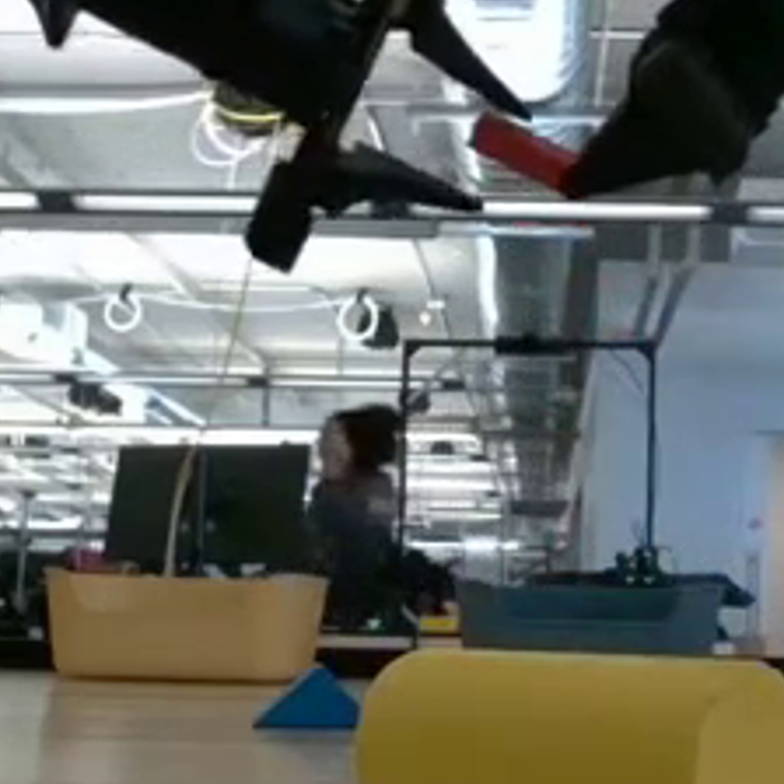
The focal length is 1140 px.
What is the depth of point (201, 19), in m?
0.498
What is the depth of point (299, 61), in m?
0.510
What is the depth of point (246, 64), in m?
0.511
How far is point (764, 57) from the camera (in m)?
0.491
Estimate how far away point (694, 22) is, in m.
0.488
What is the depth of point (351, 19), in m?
0.520
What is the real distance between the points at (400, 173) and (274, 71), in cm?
7.8
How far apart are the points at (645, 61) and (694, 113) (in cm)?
2.7
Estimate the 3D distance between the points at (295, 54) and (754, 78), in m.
0.203
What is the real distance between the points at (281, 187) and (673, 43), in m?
0.203
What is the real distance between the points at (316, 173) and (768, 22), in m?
0.216
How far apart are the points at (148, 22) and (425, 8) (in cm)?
12.1
